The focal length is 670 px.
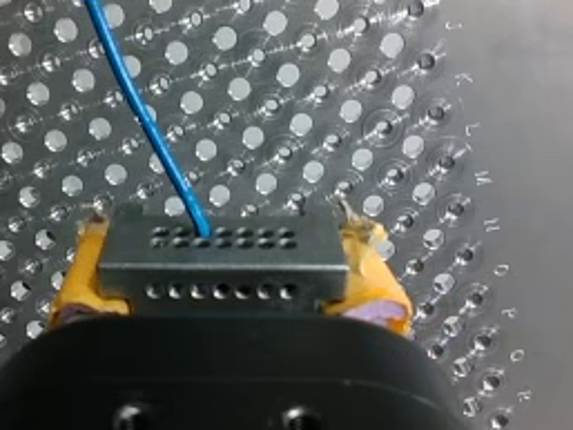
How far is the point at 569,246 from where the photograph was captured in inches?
12.08

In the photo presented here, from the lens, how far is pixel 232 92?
29.0 cm

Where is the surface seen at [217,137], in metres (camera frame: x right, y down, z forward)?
(-0.031, -0.035, 0.295)

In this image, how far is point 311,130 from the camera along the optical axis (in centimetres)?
29.4

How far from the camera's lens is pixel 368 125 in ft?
0.962

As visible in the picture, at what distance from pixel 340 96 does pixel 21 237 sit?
0.531ft

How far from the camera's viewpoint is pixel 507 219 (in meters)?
0.304

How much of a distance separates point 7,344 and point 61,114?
0.121m

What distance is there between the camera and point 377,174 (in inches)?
11.77

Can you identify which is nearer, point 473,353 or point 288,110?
point 288,110

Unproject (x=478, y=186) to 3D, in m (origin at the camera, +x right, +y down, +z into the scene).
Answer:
(0.082, -0.013, 0.300)

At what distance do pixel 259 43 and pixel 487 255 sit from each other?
0.449ft

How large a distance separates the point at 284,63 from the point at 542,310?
0.161 meters

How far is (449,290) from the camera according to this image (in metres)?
0.313

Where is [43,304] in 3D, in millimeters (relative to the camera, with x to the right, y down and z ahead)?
(-120, 44, 322)

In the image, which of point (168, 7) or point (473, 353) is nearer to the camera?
point (168, 7)

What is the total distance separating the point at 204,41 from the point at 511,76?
12.8 cm

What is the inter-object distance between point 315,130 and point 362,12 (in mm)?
52

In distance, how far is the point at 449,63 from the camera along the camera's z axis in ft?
0.937

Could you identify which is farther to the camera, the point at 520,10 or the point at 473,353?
the point at 473,353

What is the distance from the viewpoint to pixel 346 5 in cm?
28.0
